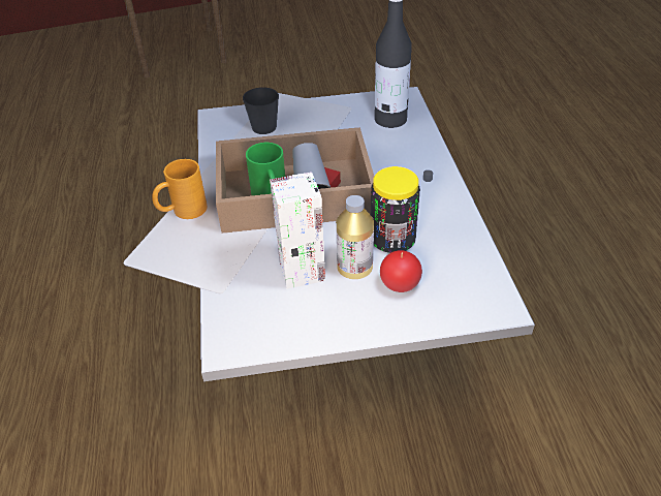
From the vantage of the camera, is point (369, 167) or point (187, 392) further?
point (187, 392)

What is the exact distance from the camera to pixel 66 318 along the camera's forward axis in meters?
2.051

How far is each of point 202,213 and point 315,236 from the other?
0.317m

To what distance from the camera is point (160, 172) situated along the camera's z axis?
2591 millimetres

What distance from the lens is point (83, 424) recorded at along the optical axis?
177.7 cm

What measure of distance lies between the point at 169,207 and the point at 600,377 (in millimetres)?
1304

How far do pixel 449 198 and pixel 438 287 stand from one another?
24.5 centimetres

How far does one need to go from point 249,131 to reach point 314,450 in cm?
83.8

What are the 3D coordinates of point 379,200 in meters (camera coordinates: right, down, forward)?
(0.084, -0.081, 1.111)

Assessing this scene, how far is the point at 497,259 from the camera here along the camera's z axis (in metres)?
1.170

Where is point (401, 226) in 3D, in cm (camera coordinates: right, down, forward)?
(12.4, -3.7, 113.8)

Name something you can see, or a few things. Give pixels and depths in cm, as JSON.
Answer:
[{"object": "box", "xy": [298, 228], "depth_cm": 104.4}, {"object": "mug", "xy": [183, 190], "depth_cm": 122.1}, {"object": "bottle", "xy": [354, 240], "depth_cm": 107.9}, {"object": "cup", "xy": [261, 115], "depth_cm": 143.0}]

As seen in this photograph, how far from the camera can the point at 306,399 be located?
1814 mm

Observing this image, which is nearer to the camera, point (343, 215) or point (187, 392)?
point (343, 215)

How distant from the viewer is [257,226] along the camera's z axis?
4.066 ft

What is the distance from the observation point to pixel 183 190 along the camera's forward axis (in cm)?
122.1

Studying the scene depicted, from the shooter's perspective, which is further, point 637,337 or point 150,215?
point 150,215

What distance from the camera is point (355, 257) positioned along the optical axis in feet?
3.633
